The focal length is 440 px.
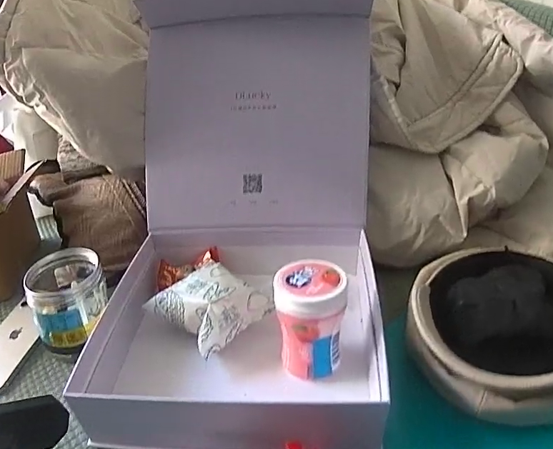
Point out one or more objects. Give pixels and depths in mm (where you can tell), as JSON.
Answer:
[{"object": "pink bottle", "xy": [311, 320], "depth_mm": 295}, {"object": "beige cap", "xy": [515, 337], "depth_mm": 282}, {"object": "white phone", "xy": [1, 348], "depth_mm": 382}, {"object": "glass jar", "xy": [66, 298]}, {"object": "pale lilac gift box", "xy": [229, 409], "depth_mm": 252}, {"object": "white patterned pouch", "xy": [208, 309], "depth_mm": 344}]

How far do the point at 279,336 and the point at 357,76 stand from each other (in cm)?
26.1

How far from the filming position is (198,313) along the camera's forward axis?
35.0 centimetres

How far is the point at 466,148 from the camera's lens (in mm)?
443

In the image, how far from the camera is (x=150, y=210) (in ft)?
1.476

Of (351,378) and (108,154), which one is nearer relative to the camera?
(351,378)

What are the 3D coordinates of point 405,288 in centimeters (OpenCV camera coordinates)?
(13.2, 6.4, 43.5)

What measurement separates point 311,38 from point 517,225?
0.297 metres

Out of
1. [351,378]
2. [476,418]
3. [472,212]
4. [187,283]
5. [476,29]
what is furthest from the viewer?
[476,29]

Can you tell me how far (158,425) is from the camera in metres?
0.265

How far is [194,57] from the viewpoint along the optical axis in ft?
1.400

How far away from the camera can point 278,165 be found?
0.431 metres

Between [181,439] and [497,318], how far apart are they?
248 mm

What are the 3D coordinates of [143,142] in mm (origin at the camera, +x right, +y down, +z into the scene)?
(-137, -90, 440)

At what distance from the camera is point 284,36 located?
0.417 m

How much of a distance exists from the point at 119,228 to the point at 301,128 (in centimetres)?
22.8

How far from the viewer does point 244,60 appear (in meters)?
0.423

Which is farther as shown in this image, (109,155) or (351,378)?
(109,155)
